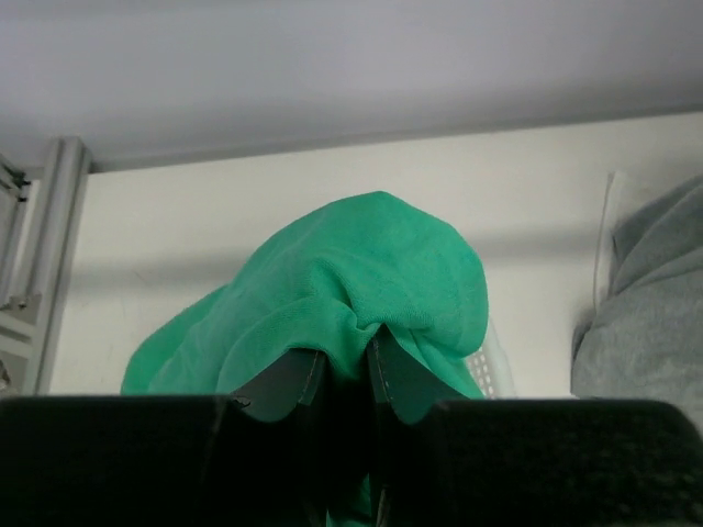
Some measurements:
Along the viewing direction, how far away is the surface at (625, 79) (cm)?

about 64.3cm

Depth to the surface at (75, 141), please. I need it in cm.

about 61.4cm

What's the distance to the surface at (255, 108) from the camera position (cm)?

about 60.5cm

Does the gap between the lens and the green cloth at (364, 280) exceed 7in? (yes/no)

no

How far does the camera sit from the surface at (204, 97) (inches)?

about 22.7in

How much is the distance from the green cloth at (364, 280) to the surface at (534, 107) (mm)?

about 669mm

